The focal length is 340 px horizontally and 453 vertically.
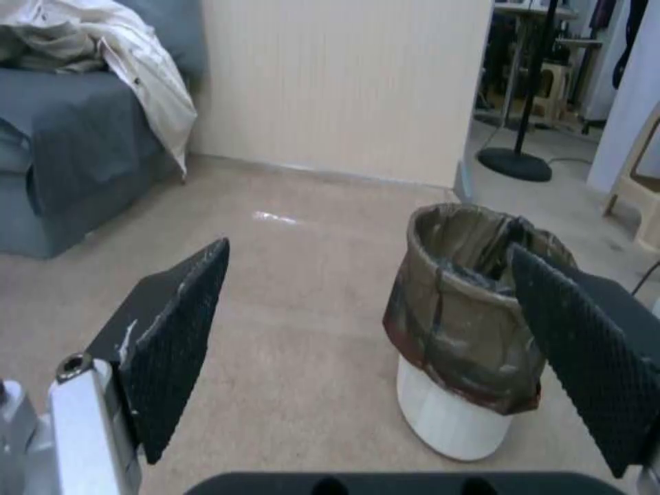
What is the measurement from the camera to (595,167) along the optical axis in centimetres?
180.2

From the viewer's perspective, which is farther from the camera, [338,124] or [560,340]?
[338,124]

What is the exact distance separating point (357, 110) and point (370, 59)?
6.07 inches

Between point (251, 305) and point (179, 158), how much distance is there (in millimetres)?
650

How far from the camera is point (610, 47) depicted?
294.0 centimetres

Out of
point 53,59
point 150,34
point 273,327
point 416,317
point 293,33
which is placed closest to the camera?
point 416,317

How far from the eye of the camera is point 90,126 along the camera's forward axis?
0.814 meters

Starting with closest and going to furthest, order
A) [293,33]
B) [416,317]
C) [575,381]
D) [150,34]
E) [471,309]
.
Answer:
[575,381], [471,309], [416,317], [150,34], [293,33]

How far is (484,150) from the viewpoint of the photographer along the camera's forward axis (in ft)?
6.439

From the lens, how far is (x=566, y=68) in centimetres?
323.4

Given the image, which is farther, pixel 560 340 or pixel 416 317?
pixel 416 317

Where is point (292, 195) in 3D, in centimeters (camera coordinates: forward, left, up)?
(123.9, 14.0, 15.5)

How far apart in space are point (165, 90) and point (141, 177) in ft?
0.723

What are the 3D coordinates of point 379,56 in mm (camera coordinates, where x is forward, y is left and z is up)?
(1314, -191, 578)

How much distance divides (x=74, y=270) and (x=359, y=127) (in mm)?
1048

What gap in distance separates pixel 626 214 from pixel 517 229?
1415mm

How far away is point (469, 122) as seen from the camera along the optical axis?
1402 mm

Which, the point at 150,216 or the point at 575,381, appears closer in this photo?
the point at 575,381

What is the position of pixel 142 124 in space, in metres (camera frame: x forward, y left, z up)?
(1.001, 0.566, 0.289)

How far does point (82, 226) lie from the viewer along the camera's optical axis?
0.858 metres

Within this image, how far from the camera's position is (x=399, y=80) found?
134.4 cm

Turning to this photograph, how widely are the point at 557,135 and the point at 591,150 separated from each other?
0.333 metres

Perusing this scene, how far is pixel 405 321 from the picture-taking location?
20.44 inches
